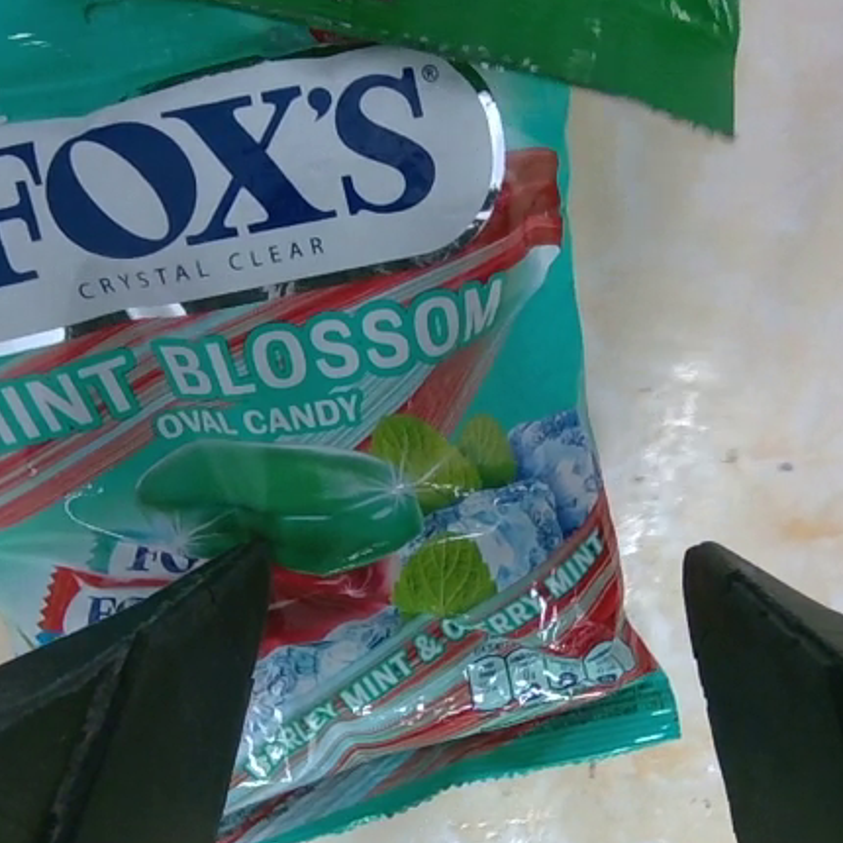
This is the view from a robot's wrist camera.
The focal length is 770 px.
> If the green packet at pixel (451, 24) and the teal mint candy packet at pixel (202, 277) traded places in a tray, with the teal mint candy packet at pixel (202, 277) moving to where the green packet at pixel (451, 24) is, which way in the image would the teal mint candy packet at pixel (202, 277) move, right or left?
Right.
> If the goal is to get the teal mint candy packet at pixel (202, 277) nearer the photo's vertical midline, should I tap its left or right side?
Left.
